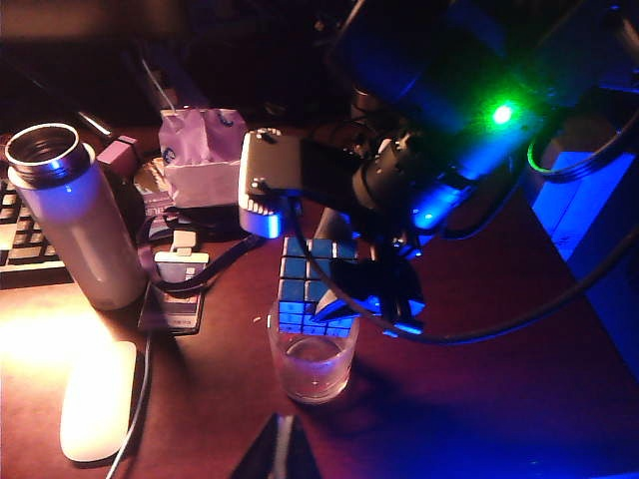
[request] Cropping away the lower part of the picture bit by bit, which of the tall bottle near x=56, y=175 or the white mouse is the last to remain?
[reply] the tall bottle
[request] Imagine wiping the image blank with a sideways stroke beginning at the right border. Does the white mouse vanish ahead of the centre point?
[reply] no
